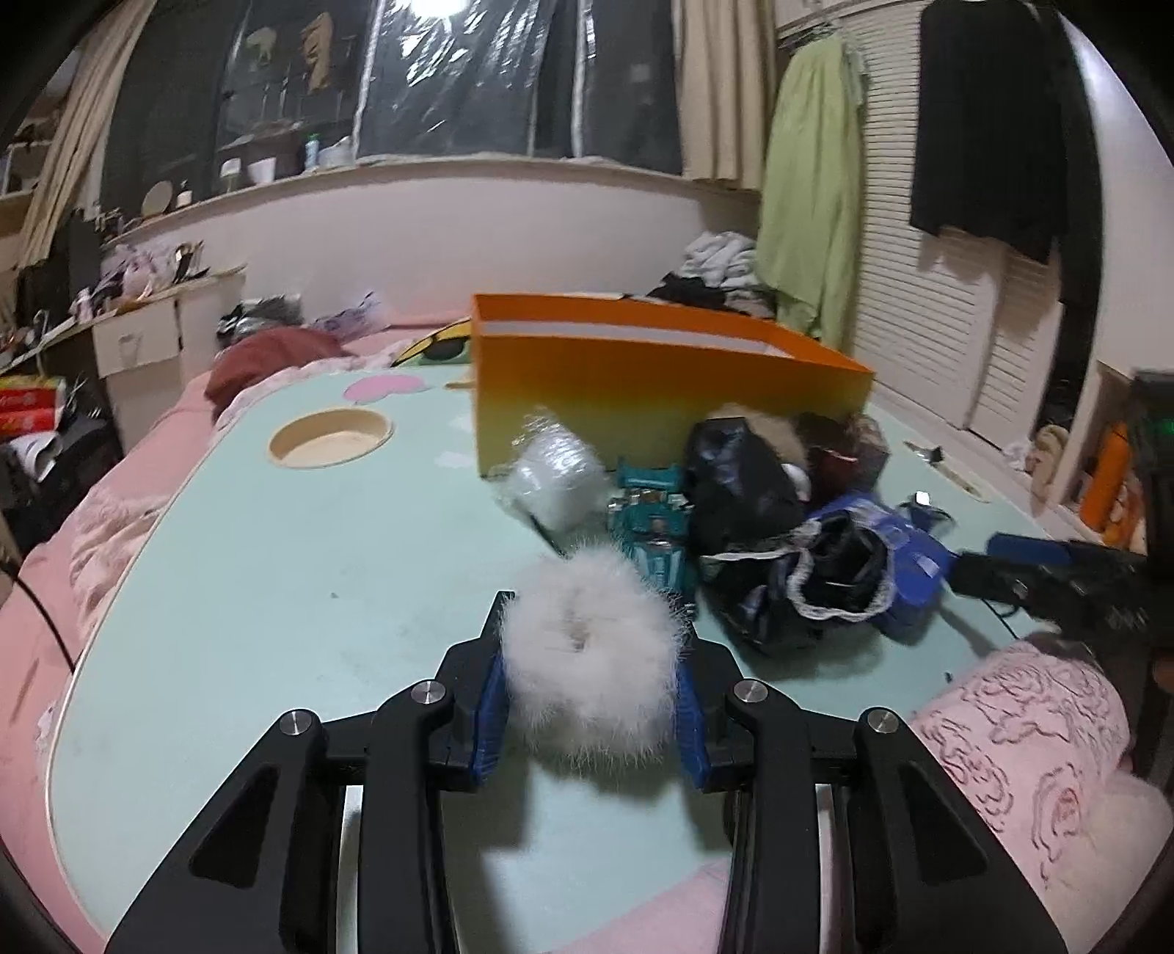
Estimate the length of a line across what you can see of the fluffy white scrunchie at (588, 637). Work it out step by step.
Real size ≈ 3.8 cm
Opposite edges: (502, 652), (679, 652)
Size in pixels = 679 - 502 = 177 px
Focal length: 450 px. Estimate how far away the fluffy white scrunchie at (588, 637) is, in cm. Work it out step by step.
Distance from the camera = focal length * real size / size in pixels = 450 * 3.8 / 177 = 9.7 cm
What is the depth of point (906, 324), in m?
0.901
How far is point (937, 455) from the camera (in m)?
0.314
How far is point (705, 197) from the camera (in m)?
1.338
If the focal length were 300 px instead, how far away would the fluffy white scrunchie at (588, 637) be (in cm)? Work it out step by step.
Distance from the camera = focal length * real size / size in pixels = 300 * 3.8 / 177 = 6.4 cm
